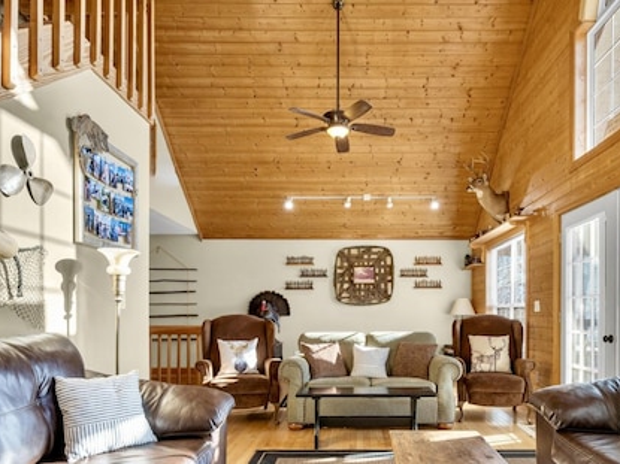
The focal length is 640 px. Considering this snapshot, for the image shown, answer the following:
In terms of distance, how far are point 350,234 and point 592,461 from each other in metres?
6.66

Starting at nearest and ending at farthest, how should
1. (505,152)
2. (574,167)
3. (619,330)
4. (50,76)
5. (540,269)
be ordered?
(50,76)
(619,330)
(574,167)
(540,269)
(505,152)

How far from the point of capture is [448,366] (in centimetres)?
569

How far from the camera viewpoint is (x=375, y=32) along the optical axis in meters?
6.46

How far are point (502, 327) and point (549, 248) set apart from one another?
3.13ft

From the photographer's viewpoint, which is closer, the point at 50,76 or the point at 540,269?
the point at 50,76

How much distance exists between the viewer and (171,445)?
120 inches

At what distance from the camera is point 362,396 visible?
16.2 feet

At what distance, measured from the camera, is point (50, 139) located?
12.4 ft

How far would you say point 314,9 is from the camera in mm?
6317

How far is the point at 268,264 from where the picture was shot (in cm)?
941

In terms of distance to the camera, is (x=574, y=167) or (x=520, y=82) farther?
(x=520, y=82)

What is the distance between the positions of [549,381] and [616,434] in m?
2.93

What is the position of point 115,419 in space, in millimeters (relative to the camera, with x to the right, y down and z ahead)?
(-901, 877, 3045)

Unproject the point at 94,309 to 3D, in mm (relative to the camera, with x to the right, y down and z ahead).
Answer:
(-1428, 518, 4364)

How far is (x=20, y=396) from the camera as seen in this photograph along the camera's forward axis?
2791 millimetres

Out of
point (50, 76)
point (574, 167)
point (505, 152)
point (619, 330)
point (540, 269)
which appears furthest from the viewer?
point (505, 152)

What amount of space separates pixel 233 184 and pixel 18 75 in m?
5.22

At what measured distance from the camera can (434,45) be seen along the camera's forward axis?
656 centimetres

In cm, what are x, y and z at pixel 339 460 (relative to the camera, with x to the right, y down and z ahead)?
(21, 161, 449)

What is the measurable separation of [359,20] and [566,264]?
312 centimetres

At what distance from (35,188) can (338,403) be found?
323 centimetres

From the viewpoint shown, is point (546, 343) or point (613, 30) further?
point (546, 343)
